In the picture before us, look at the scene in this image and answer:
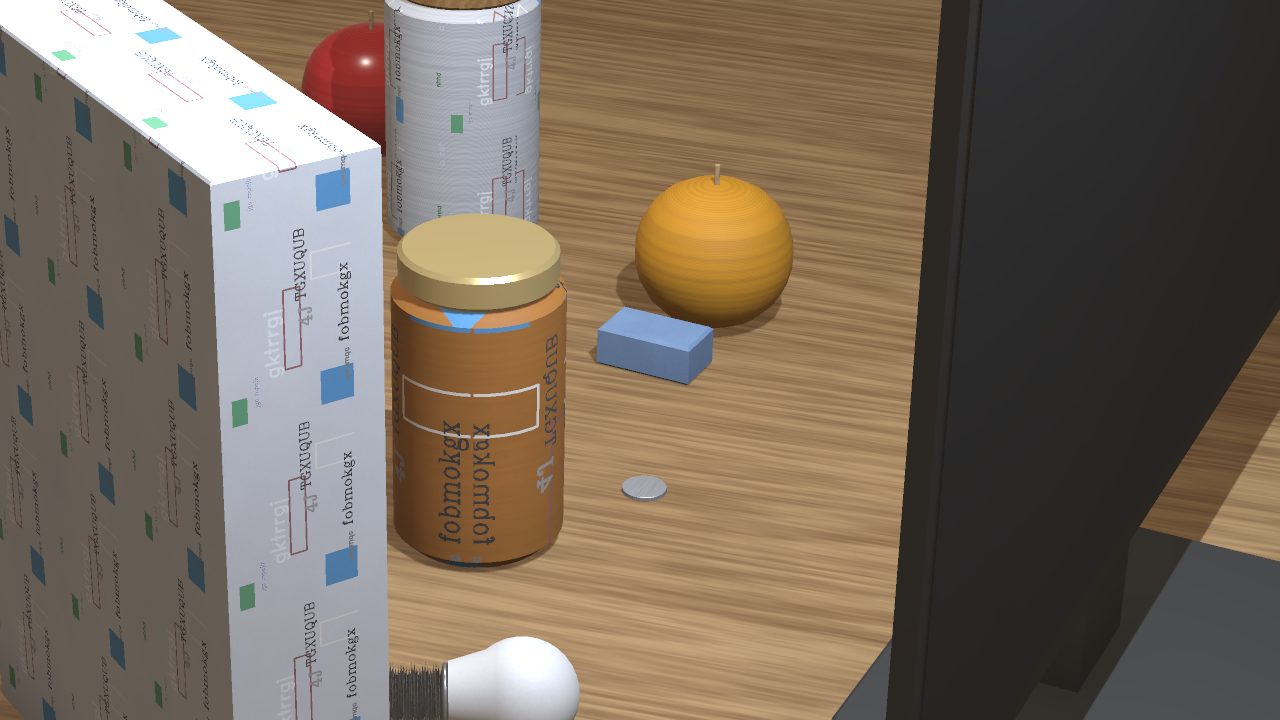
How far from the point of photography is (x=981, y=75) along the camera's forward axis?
79.6 cm

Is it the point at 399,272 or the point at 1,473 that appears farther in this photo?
the point at 399,272

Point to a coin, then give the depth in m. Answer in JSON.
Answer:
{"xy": [644, 488], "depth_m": 1.281}

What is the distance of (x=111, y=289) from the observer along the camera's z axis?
3.063ft

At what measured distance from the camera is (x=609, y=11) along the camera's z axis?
1.82m

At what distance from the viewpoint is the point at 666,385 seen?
1.37m

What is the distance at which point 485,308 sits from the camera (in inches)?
45.81

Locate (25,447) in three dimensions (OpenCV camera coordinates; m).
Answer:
(-0.218, 0.031, 1.037)

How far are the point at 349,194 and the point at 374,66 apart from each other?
692mm

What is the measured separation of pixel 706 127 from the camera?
165.6 centimetres

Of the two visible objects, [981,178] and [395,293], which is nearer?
[981,178]

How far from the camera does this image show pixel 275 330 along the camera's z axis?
0.89m

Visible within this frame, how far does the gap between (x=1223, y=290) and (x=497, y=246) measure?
29.3cm

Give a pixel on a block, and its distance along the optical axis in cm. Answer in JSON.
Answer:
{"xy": [655, 345], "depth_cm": 137.1}

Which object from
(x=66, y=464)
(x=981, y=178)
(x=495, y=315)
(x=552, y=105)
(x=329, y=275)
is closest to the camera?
(x=981, y=178)

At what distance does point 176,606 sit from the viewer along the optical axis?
0.95 m

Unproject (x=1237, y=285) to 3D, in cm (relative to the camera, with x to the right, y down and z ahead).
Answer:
(24.4, -3.0, 119.3)

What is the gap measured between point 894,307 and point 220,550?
608mm

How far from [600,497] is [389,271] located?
9.85 inches
